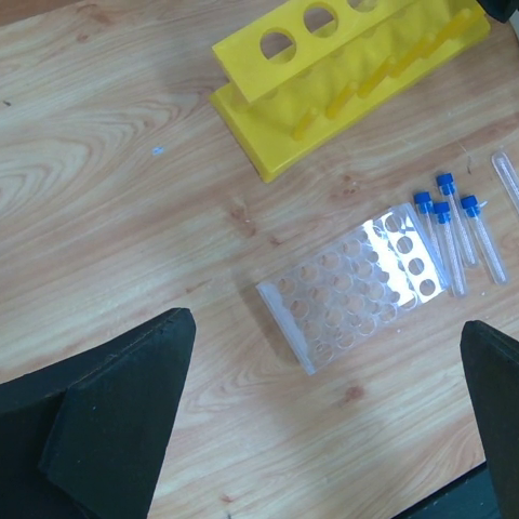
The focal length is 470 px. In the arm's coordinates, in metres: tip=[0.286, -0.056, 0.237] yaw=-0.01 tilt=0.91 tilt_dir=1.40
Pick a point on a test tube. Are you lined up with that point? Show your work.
Test tube: at (476, 222)
Going straight down, the gripper lands at: (272, 294)
Error right in the picture: about 0.177 m
Error up in the picture: about 0.063 m
Picture right, in the arm's axes = (cos(yaw), sin(yaw)) = (cos(-0.01), sin(-0.01)) = (1.000, -0.010)
Picture up, in the arm's axes = (-sin(yaw), cos(yaw)) = (0.010, 1.000)
Move = error right * picture right + error up * picture up = 0.177 * (1.000, -0.010) + 0.063 * (0.010, 1.000) = (0.178, 0.061) m
Target = tip + move = (0.286, -0.056) + (0.178, 0.061) = (0.464, 0.005) m
Length of the move = sqrt(0.178^2 + 0.061^2) = 0.188 m
Lined up (within 0.02 m)? 0.188 >= 0.02, so no
